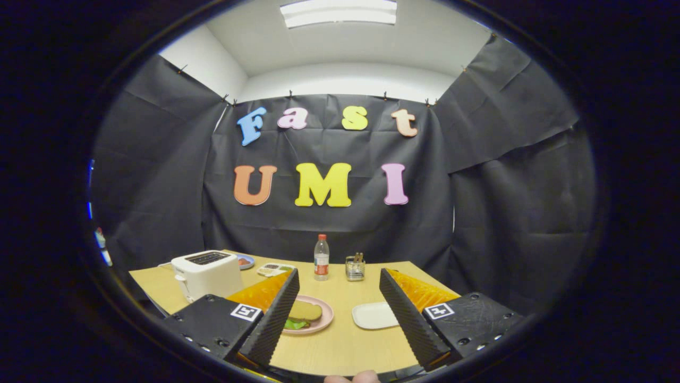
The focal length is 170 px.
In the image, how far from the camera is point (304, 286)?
1.849 ft

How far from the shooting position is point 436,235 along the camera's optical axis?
1023mm

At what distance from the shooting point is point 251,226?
3.215ft

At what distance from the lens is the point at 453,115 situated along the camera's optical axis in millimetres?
906

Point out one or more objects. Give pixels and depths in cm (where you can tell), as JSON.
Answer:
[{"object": "divided tray", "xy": [274, 269], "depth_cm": 68.0}, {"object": "blue dish", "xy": [245, 261], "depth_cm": 70.6}, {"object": "white tray", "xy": [373, 315], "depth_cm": 35.5}, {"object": "water bottle", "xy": [321, 258]}, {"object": "wooden table", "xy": [340, 346]}, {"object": "small clear holder", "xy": [355, 267]}]

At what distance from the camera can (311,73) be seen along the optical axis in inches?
48.93

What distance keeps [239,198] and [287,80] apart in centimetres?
132.9

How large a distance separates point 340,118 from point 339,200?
681 mm

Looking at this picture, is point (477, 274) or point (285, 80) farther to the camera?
point (285, 80)

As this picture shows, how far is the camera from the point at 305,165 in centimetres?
108.8

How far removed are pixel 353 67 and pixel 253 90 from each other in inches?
40.98

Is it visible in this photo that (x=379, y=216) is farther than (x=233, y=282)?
Yes

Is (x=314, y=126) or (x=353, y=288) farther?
(x=314, y=126)

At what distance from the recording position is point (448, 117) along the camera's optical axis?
0.97 m

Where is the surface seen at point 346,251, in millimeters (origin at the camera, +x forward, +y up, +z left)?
(1023, -412, -10)

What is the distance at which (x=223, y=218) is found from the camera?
0.93 metres

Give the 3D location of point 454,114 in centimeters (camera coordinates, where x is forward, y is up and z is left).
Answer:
(89.4, 65.2, -77.7)

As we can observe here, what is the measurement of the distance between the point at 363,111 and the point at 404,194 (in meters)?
0.76
